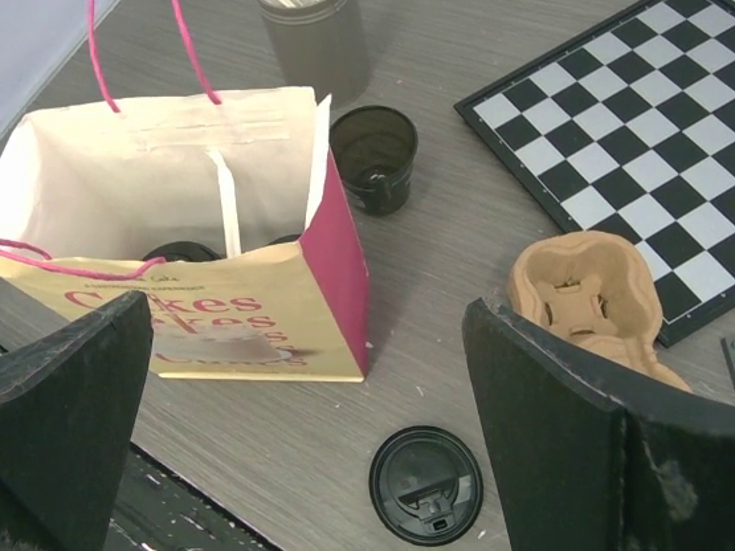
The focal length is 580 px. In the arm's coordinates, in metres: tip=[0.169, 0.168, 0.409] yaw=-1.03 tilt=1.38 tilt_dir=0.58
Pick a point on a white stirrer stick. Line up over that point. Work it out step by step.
White stirrer stick: pixel (227, 200)
Spot straight below the gripper: (411, 477)
Error right in the image ≈ -0.112 m
Error up in the image ≈ 0.182 m
Image right, in the arm's axes = (cos(yaw), sin(yaw)) = (cos(-1.03), sin(-1.03)) = (0.515, -0.857)
Image up, in the arm's axes = (-sin(yaw), cos(yaw)) = (0.857, 0.515)
Move = error right * image right + error up * image up = -0.112 * (0.515, -0.857) + 0.182 * (0.857, 0.515) = (0.098, 0.190) m
Target = tip + move = (0.169, 0.168) + (0.098, 0.190) = (0.267, 0.358) m
Distance to move = sqrt(0.098^2 + 0.190^2) = 0.214 m
Lined up already (within 0.02 m)? 0.214 >= 0.02, so no
